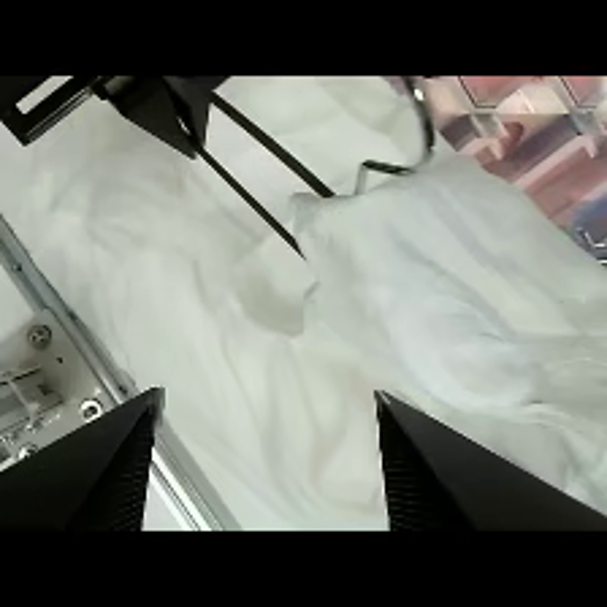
- Looking at this photo, is the surface at (31,340) or the surface at (518,123) farther from where the picture was taken?
- The surface at (31,340).
- Estimate the distance from the camera to the surface at (247,166).
- 448 mm.
- How far does the surface at (31,340) sit from the surface at (247,166)?
- 227 mm.
- Which lies at the greater depth: the surface at (107,174) or the surface at (451,93)?
- The surface at (107,174).
